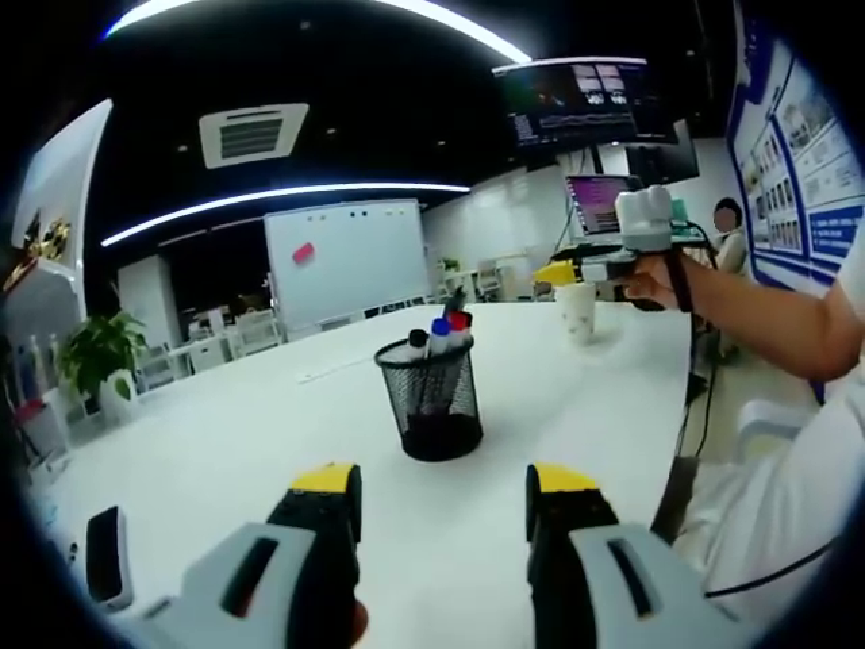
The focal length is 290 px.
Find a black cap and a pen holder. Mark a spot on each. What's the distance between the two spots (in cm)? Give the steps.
Black cap: at (419, 337), depth ≈ 19.9 cm
Pen holder: at (430, 391), depth ≈ 22.1 cm
Difference in the image plane ≈ 4.4 cm
Depth difference = 22.1 - 19.9 = 2.2 cm
Distance = sqrt(difference in the image plane^2 + depth difference^2) = sqrt(4.4^2 + 2.2^2) = 4.9 cm
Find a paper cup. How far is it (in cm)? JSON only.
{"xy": [575, 298], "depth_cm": 41.9}
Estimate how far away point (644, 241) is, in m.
0.251
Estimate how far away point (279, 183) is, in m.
3.104
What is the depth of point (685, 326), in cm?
39.6
